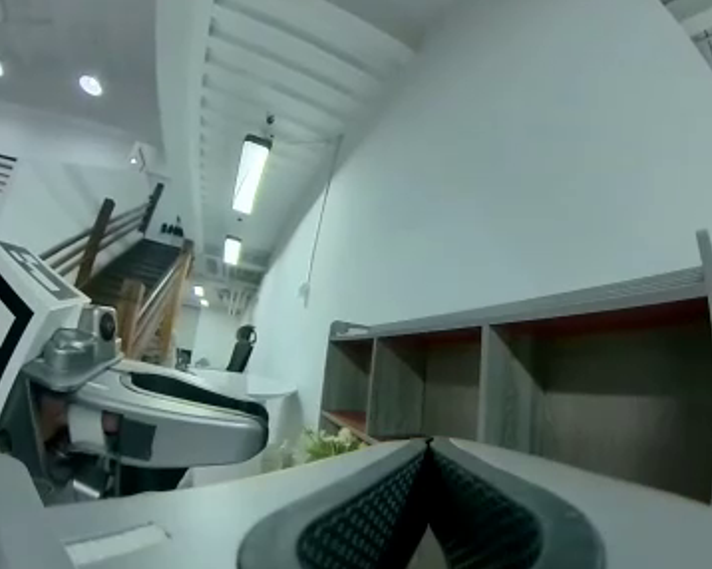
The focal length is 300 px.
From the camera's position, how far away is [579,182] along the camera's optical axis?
1.260 ft

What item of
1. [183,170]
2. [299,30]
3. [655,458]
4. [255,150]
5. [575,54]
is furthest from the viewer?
[183,170]

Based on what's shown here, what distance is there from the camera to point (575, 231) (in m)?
0.378

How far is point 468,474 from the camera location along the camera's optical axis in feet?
0.251

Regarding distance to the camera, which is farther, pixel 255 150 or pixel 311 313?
pixel 255 150

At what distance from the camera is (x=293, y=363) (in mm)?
1785

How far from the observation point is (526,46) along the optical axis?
22.36 inches

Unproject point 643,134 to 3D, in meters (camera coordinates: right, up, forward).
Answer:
(0.406, 0.234, 0.287)

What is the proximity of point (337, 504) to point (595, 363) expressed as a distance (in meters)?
0.399

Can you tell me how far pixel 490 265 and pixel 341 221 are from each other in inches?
43.81

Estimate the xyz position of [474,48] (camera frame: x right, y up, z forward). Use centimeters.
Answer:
(35.1, 79.9, 80.5)

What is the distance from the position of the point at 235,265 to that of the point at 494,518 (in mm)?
4664

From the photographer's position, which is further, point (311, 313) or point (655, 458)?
point (311, 313)

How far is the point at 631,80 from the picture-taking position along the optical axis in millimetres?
307

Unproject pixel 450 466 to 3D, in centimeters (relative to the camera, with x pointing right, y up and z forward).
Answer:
(2.9, -6.0, 8.6)

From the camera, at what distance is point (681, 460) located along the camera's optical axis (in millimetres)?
172

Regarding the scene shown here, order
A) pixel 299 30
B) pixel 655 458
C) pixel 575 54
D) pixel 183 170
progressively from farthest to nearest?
pixel 183 170 → pixel 299 30 → pixel 575 54 → pixel 655 458

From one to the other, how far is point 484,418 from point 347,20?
68.09 inches

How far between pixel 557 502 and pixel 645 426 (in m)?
0.344

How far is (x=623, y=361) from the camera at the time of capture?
270 millimetres

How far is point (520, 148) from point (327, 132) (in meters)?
2.110

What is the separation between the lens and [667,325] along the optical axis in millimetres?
219
